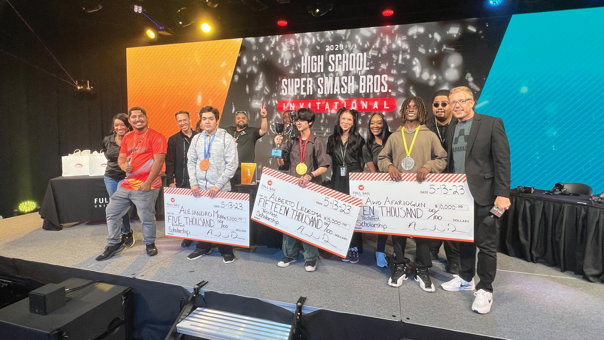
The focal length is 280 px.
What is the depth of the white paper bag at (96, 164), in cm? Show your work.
Endpoints: (95, 150), (95, 175)
Real size: about 39.1 cm
Size in pixels = 175 - 150 = 25 px
Distance from the camera = focal length * real size / size in pixels = 280 * 39.1 / 25 = 437.9 cm
